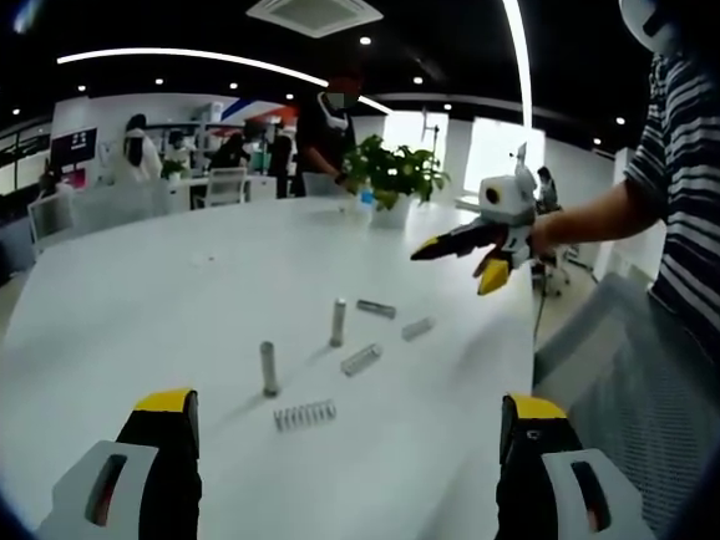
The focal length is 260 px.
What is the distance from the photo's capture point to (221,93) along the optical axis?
12.073 ft

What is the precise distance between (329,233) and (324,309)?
1.408ft

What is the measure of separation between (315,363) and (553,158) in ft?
16.531

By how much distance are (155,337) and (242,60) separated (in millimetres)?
4686

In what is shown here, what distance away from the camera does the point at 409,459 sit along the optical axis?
168 millimetres

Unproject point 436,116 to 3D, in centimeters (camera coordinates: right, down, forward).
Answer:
(152.2, -304.5, 443.1)

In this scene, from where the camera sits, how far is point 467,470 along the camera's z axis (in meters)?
0.155

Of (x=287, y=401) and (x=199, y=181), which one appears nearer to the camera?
(x=287, y=401)

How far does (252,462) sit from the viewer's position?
5.79 inches

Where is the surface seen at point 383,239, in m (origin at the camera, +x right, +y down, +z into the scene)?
(0.067, -0.089, 0.765)

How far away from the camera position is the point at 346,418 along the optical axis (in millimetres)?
204

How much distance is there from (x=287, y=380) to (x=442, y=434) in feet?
0.514

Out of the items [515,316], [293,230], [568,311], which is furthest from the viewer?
[568,311]

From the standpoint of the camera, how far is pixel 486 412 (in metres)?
0.216

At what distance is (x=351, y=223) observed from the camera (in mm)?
927

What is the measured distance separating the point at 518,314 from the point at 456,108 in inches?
203.61

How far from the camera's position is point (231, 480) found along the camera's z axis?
126 millimetres

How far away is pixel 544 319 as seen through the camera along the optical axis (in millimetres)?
2032

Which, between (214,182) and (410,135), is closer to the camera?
(214,182)

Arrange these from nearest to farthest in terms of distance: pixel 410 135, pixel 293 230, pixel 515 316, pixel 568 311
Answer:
pixel 515 316, pixel 293 230, pixel 568 311, pixel 410 135

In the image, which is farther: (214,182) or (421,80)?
(421,80)

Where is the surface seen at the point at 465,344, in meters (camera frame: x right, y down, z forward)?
(0.142, 0.099, 0.326)

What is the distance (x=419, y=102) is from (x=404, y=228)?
4976 millimetres
